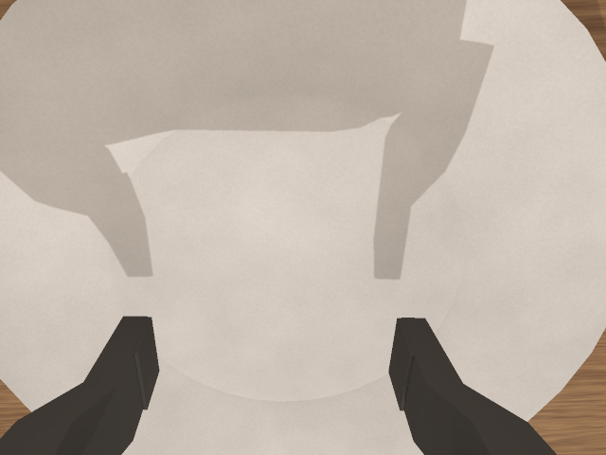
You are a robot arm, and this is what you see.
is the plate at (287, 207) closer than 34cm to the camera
Yep.

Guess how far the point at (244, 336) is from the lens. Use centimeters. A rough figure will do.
The camera is separated from the point at (244, 336) by 16cm.

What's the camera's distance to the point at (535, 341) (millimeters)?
From the viewpoint of this photo, the point at (535, 341) is 158mm away.

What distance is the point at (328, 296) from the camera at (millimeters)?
The point at (328, 296) is at a depth of 157mm.

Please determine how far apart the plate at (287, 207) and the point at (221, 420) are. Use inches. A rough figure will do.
A straight line from the plate at (287, 207) to the point at (221, 420) would be 4in long.

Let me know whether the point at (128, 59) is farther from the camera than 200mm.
Nope.

